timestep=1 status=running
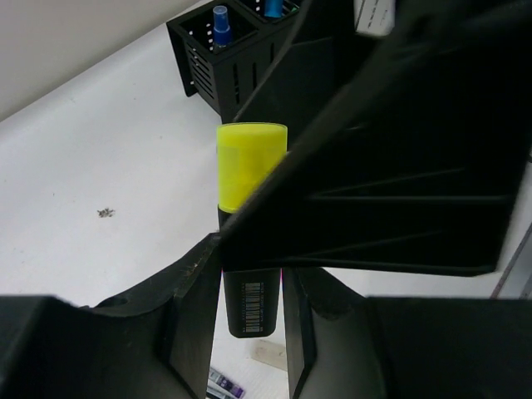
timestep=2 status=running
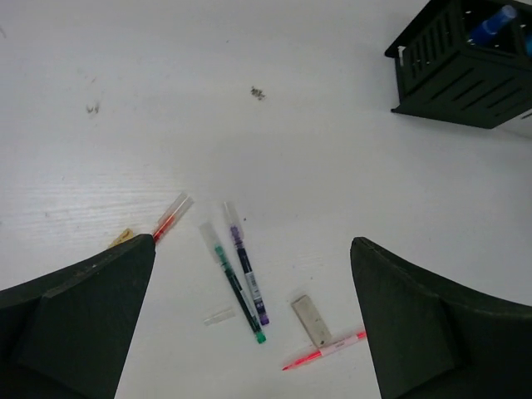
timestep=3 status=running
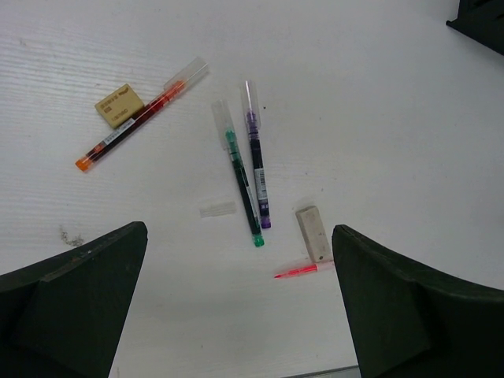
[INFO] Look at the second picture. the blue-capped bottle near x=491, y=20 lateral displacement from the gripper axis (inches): 10.5 right
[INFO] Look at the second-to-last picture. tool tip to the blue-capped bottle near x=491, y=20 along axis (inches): 12.5
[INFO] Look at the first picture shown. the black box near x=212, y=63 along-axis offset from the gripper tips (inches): 11.5
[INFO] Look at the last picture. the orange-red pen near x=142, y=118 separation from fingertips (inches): 6.3
